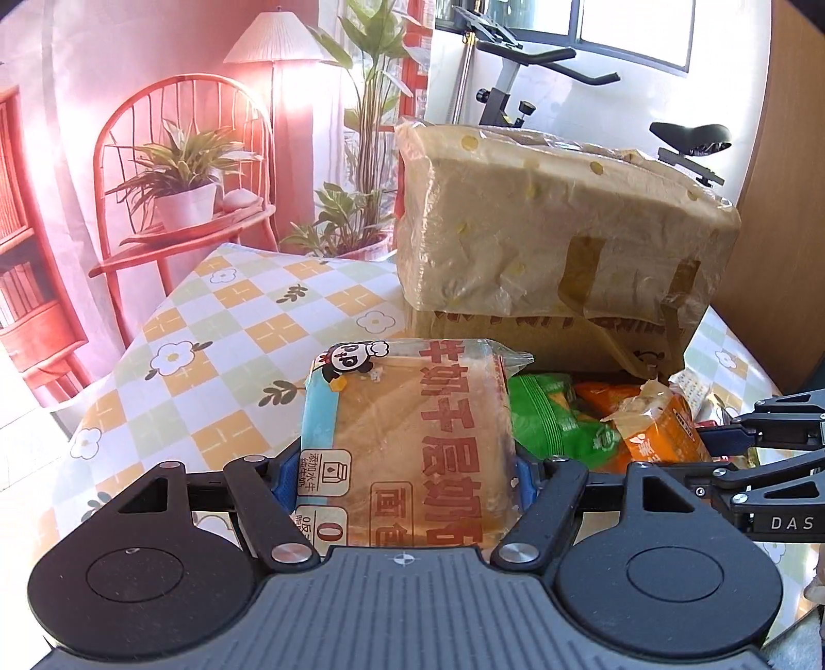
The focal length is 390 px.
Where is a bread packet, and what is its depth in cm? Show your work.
Location: (408, 452)
Endpoints: (301, 438), (514, 457)
Size in pixels = √((514 − 301)² + (457 − 438)²) = 214 px
Physical size ≈ 7.0 cm
Depth = focal length × physical size / size in pixels = 390 × 7.0 / 214 = 12.8 cm
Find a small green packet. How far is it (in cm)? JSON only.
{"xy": [548, 424], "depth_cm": 23.8}
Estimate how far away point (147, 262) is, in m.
0.678
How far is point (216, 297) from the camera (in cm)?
46.1
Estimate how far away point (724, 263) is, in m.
0.258
